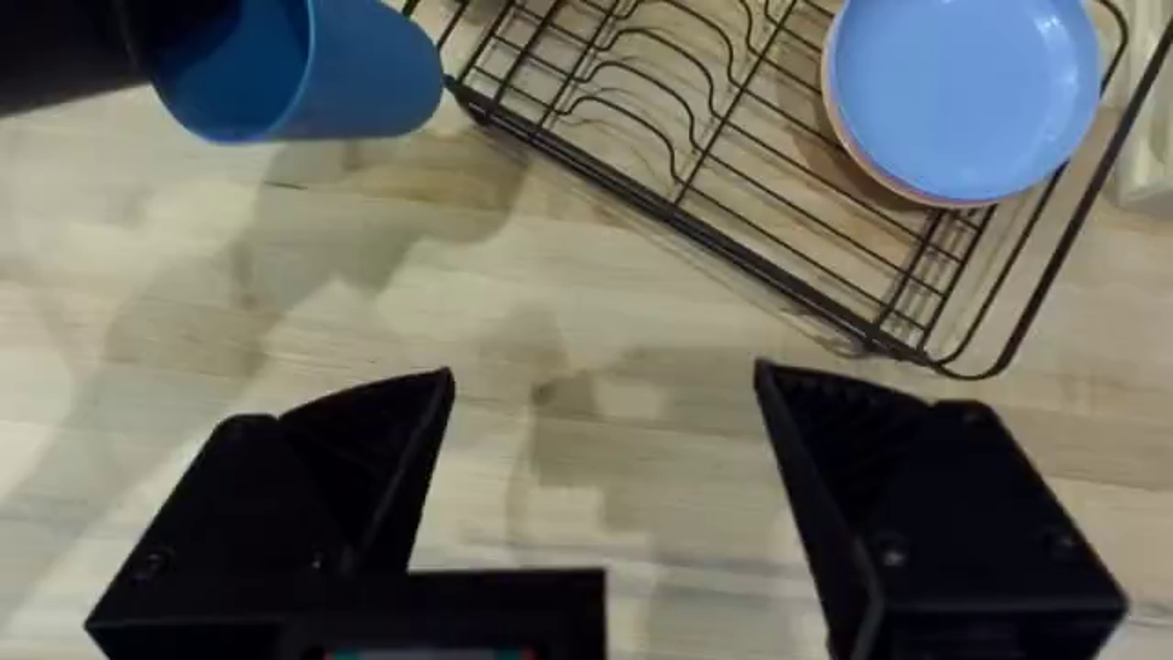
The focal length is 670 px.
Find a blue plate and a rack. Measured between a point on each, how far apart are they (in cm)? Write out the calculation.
Blue plate: at (963, 74), depth ≈ 45.8 cm
Rack: at (657, 90), depth ≈ 48.8 cm
Difference across the image ≈ 20.7 cm
Depth difference = 48.8 − 45.8 = 3.0 cm
Total distance = √(difference across the image² + depth difference²) = √(20.7² + 3.0²) = 20.9 cm
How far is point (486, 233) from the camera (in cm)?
47.3
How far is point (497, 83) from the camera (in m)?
0.484
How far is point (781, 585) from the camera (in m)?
0.455
